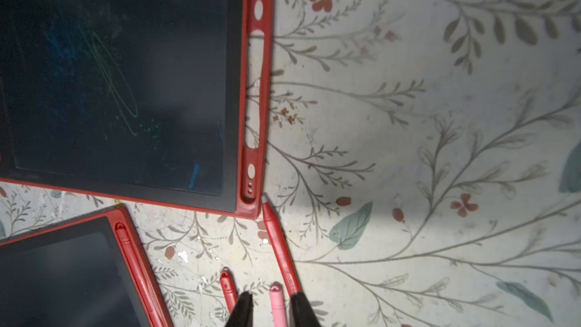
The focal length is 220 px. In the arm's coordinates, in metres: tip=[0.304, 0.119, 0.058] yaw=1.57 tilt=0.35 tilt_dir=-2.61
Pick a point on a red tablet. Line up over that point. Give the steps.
Red tablet: at (71, 315)
Where the gripper would land: (289, 251)
Gap right in the picture ≈ -0.190 m
Gap up in the picture ≈ -0.076 m
Picture right, in the arm's axes = (cos(yaw), sin(yaw)) = (cos(1.57), sin(1.57)) = (0.001, 1.000)
Picture up, in the arm's axes = (-sin(yaw), cos(yaw)) = (-1.000, 0.001)
Move = gap right × picture right + gap up × picture up = -0.190 × (0.001, 1.000) + (-0.076) × (-1.000, 0.001) = (0.076, -0.190) m
Goal = tip + move = (0.304, 0.119) + (0.076, -0.190) = (0.380, -0.071) m
Length of the move = √(0.076² + (-0.190)²) = 0.205 m
Lined up to begin with (within 0.02 m)? 0.205 ≥ 0.02, so no
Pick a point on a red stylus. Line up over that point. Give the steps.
Red stylus: at (229, 292)
Where the gripper would land: (289, 251)
Gap right in the picture ≈ -0.042 m
Gap up in the picture ≈ -0.033 m
Picture right, in the arm's axes = (cos(yaw), sin(yaw)) = (cos(1.57), sin(1.57)) = (0.001, 1.000)
Picture up, in the arm's axes = (-sin(yaw), cos(yaw)) = (-1.000, 0.001)
Move = gap right × picture right + gap up × picture up = -0.042 × (0.001, 1.000) + (-0.033) × (-1.000, 0.001) = (0.033, -0.042) m
Goal = tip + move = (0.304, 0.119) + (0.033, -0.042) = (0.337, 0.077) m
Length of the move = √(0.033² + (-0.042)²) = 0.053 m
Lined up to begin with (within 0.02 m)? 0.053 ≥ 0.02, so no
